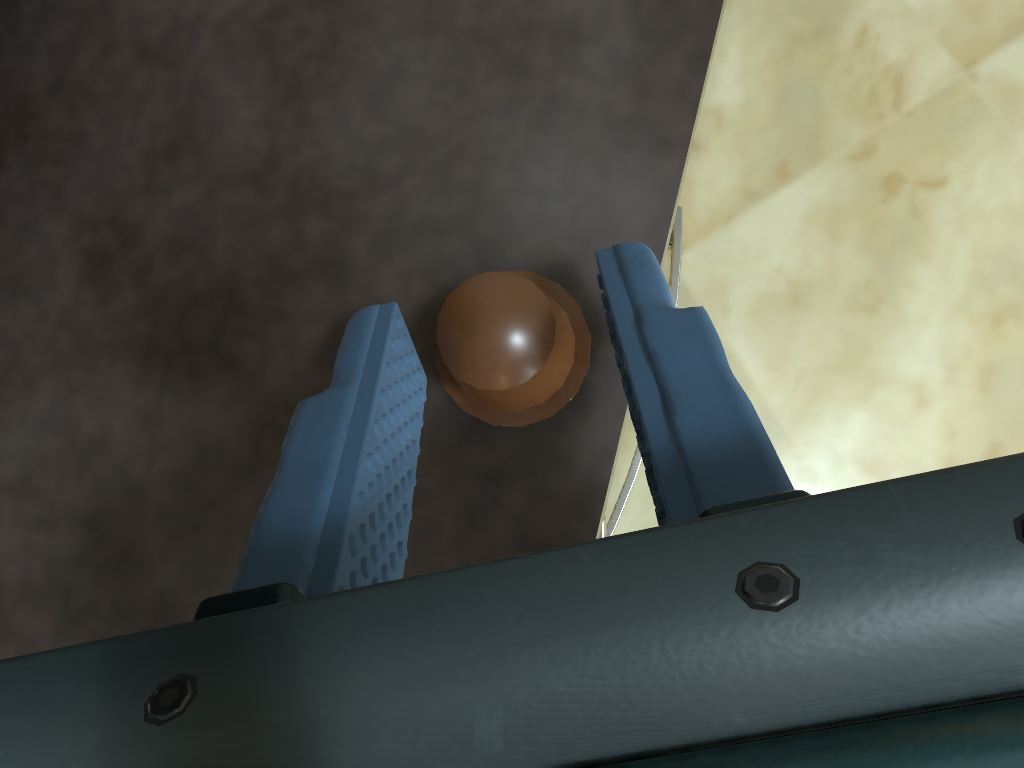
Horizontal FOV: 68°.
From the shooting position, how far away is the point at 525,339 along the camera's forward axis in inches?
5.88

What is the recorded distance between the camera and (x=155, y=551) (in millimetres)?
185

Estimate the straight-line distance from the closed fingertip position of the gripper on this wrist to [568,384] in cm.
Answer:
2.8

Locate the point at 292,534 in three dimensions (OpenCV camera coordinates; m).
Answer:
(-0.028, 0.019, 0.097)

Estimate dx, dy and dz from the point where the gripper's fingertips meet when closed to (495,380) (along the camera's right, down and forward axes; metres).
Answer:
(-0.002, 0.013, 0.000)

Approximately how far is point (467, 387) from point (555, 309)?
2.5 centimetres

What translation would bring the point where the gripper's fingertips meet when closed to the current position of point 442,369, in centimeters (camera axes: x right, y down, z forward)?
(-1.5, 1.0, 2.5)

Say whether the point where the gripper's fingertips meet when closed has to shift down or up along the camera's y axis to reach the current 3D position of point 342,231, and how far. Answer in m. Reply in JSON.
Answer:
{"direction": "up", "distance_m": 0.024}

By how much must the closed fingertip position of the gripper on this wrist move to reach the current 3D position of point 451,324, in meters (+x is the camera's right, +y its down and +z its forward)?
(-0.011, 0.001, 0.001)

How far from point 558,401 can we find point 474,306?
34 mm

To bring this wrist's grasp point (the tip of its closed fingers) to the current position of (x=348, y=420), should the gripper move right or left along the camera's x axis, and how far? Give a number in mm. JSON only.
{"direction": "left", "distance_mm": 24}

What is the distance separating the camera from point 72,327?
0.196 m

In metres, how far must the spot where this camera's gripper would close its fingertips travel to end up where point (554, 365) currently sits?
0.015

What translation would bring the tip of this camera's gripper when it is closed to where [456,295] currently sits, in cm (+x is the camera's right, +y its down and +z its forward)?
(-1.0, -0.5, 0.3)

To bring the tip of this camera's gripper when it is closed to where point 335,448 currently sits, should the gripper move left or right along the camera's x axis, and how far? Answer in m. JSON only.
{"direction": "left", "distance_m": 0.025}

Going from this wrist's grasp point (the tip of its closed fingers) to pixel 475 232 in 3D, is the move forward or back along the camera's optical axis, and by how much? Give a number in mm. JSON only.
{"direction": "forward", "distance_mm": 30}

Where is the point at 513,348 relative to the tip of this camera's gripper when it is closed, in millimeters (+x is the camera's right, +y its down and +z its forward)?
(1, 6, -3)

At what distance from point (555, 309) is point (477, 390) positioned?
0.077ft

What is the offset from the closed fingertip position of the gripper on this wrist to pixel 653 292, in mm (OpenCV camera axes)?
(24, -2, -27)

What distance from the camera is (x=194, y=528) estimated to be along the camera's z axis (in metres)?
0.184
